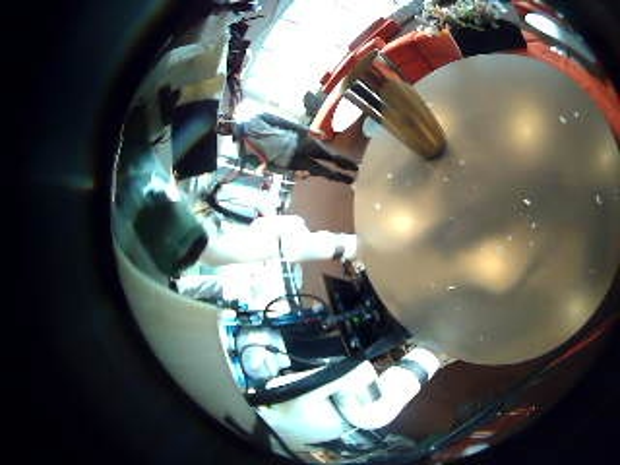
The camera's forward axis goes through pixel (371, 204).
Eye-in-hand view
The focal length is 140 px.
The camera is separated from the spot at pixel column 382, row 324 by 43 centimeters.
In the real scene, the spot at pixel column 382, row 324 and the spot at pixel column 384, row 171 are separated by 55 centimeters, point to point.
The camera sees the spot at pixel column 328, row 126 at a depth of 243 centimeters.
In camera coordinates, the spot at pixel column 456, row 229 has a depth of 29 centimeters.
